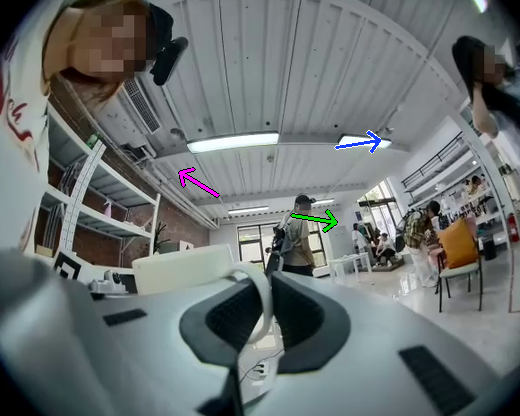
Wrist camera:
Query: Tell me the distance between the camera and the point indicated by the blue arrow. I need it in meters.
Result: approximately 1.69 m
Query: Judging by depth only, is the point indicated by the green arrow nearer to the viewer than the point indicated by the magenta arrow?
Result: no
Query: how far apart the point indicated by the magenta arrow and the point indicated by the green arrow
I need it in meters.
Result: approximately 5.44 m
